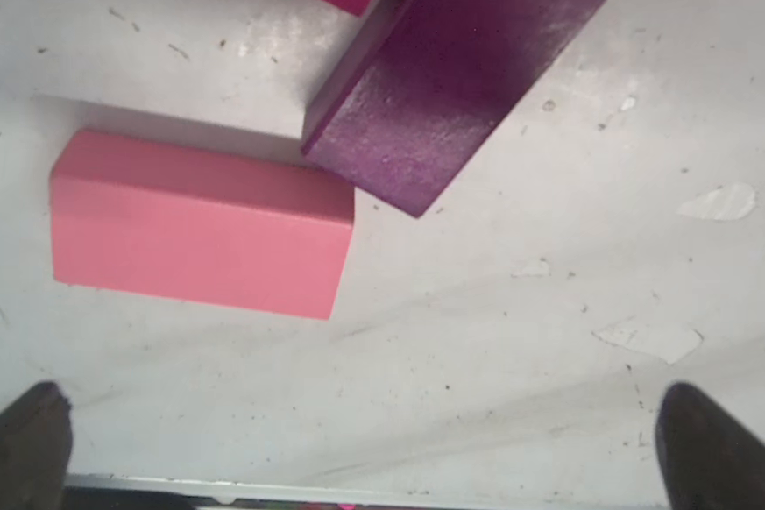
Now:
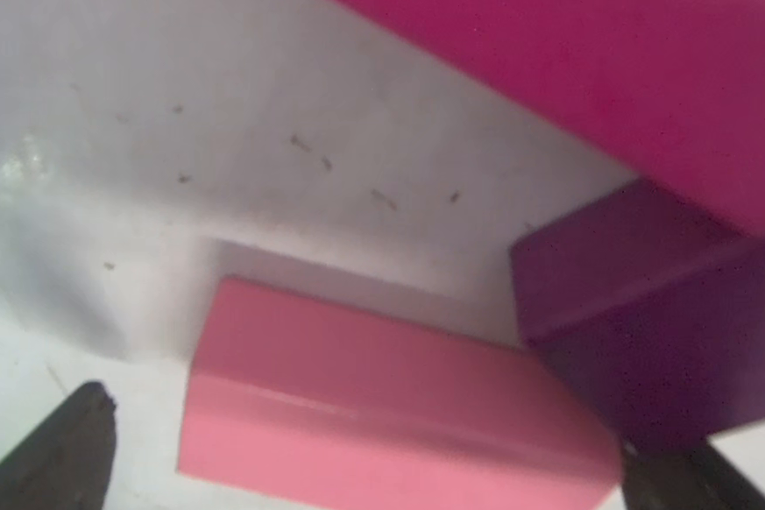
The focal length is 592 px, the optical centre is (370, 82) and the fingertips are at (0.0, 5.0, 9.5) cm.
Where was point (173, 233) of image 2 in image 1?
[38, 97]
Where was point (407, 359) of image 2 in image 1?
[213, 169]
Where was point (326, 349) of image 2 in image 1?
[152, 163]
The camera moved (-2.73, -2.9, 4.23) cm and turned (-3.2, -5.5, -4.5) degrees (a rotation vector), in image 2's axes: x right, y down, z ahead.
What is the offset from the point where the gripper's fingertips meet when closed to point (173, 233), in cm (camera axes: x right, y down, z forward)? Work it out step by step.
In image 1: (38, 97)
Lens distortion: small
With the camera's turn undone = (38, 97) rotated by (3.2, 5.5, 4.5) degrees = (110, 41)
Parallax in y = 41 - 233 = -192 px
Pixels from centre = 41 - 82 = -41 px
Depth = (focal length * move down - pixels from centre * move ahead) / parallax = (592 * (-2.9) - (-41) * 4.23) / (-192) = (-1716.8 - (-173.43)) / (-192) = -1543.37 / (-192) = 8.0 cm
Right of the camera ≈ -2.7 cm
Down from the camera ≈ 1.9 cm
From the fingertips = (right, down, depth) - fingertips = (-2.7, 1.9, 8.0) - (0.0, 5.0, 9.5) = (-2.7, -3.1, -1.5) cm
Between the fingers? no
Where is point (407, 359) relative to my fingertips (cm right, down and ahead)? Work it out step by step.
In image 1: (213, 169)
Lens distortion: small
With the camera's turn undone = (213, 169) rotated by (3.2, 5.5, 4.5) degrees = (268, 124)
Parallax in y = 124 - 359 = -235 px
Pixels from centre = 124 - 82 = 42 px
Depth = (focal length * move down - pixels from centre * move ahead) / parallax = (592 * (-2.9) - 42 * 4.23) / (-235) = (-1716.8 - 177.66) / (-235) = -1894.46 / (-235) = 8.1 cm
Right of the camera ≈ 0.5 cm
Down from the camera ≈ 3.5 cm
From the fingertips = (right, down, depth) - fingertips = (0.5, 3.5, 8.1) - (0.0, 5.0, 9.5) = (0.5, -1.5, -1.4) cm
Between the fingers? no
